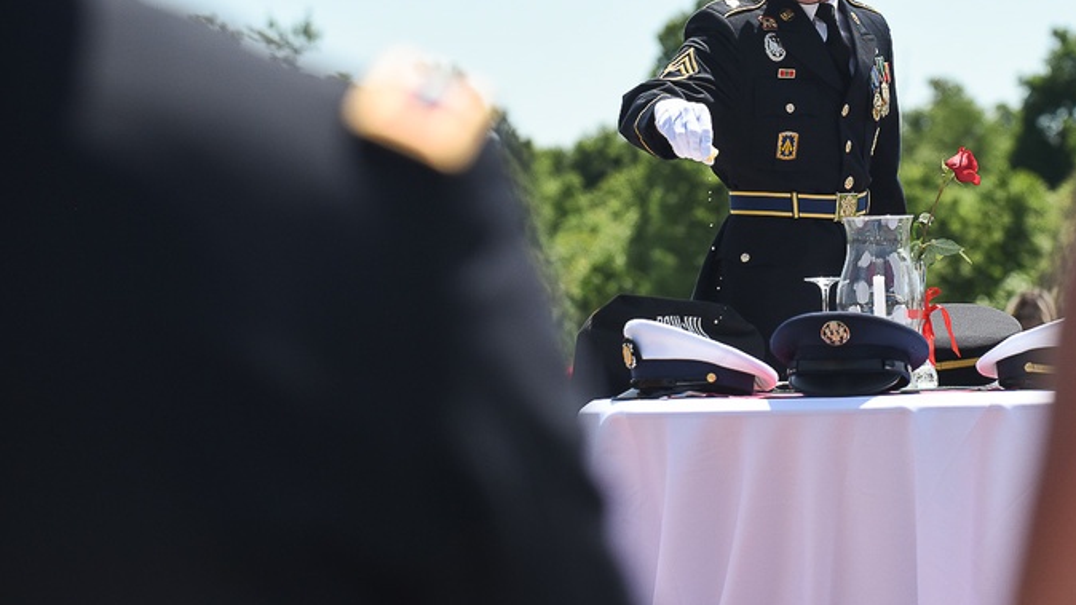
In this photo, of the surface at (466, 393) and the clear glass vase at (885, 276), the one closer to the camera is the surface at (466, 393).
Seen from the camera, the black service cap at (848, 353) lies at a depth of 411 cm.
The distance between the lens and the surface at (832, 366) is 411 cm.
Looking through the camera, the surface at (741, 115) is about 541 cm away.
